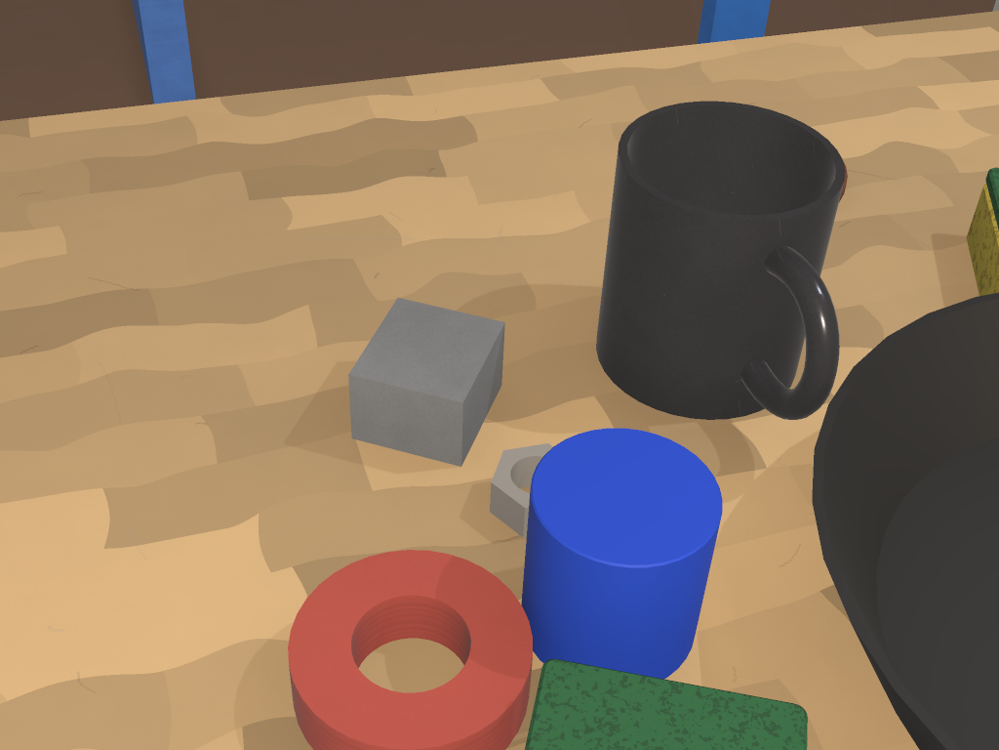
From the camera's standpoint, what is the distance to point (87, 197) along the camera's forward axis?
0.529m

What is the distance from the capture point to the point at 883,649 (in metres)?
0.352

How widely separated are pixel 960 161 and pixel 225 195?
1.070 feet

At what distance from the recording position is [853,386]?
0.388m

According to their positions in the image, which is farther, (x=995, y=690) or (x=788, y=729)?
(x=995, y=690)

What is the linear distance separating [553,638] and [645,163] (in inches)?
6.94

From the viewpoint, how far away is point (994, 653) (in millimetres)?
365

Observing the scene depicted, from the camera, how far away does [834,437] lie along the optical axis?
374mm

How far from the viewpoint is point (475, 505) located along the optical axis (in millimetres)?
406

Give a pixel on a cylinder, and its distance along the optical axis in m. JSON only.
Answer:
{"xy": [619, 551], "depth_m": 0.323}

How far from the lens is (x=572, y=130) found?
585 mm

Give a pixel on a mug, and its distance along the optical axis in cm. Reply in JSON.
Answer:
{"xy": [718, 272], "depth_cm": 40.0}

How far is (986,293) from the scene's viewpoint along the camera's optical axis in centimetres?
48.8

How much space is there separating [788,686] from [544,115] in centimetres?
32.0

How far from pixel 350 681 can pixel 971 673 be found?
173 millimetres

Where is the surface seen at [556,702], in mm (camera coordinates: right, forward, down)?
(14, 313, 80)

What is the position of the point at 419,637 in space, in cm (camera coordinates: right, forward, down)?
(-2.3, 36.5, 7.5)

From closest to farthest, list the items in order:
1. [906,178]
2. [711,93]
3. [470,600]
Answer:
[470,600], [906,178], [711,93]

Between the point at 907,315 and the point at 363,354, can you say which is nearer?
the point at 363,354
